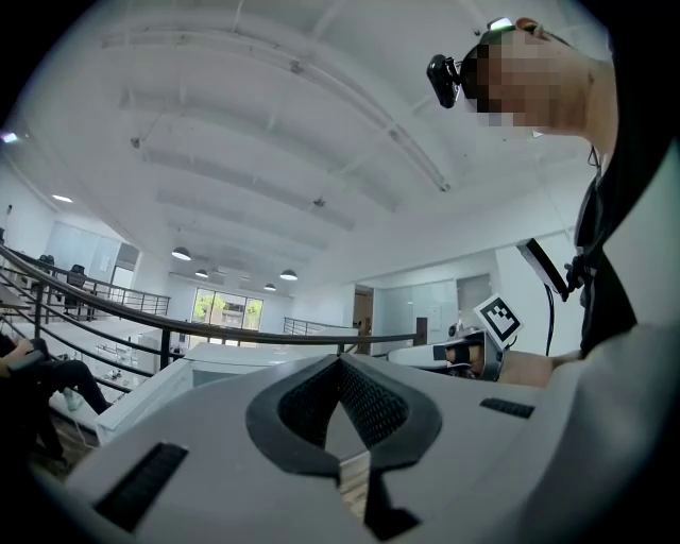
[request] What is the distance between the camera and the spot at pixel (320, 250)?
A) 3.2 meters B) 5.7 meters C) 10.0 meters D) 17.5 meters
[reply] B) 5.7 meters
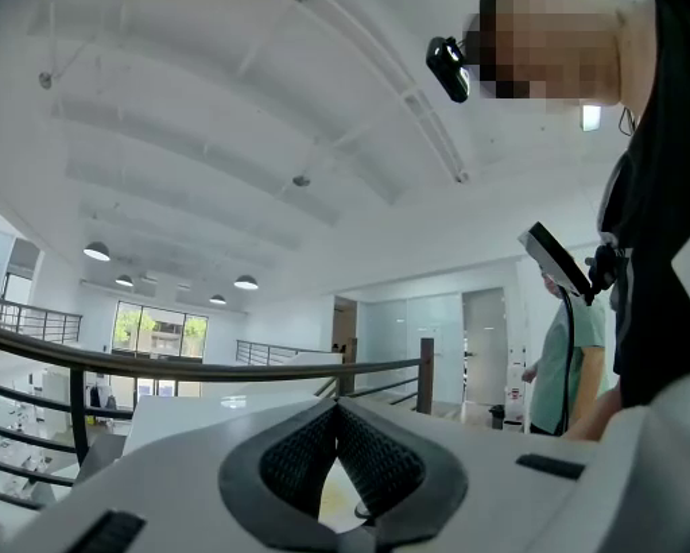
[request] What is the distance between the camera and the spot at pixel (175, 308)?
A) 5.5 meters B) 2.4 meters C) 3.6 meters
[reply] A) 5.5 meters
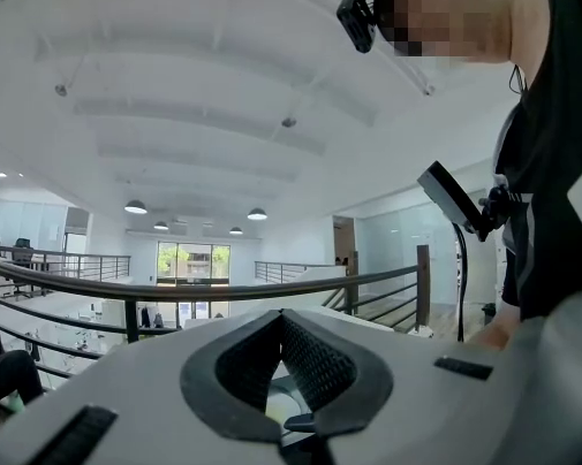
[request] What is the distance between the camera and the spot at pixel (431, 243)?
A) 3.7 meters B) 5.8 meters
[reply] A) 3.7 meters
